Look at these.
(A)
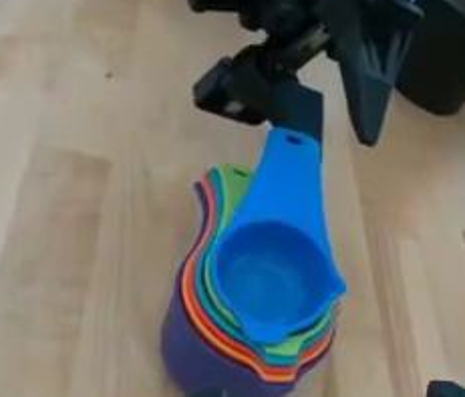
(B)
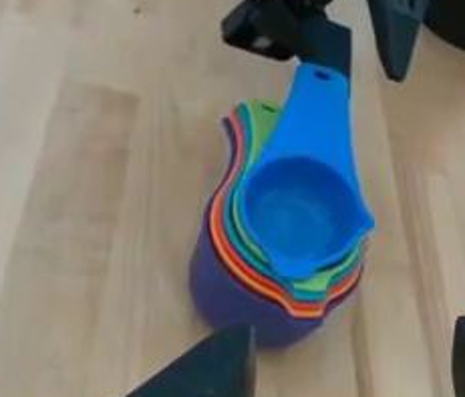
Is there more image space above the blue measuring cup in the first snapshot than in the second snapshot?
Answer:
yes
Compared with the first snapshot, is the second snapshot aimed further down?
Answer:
yes
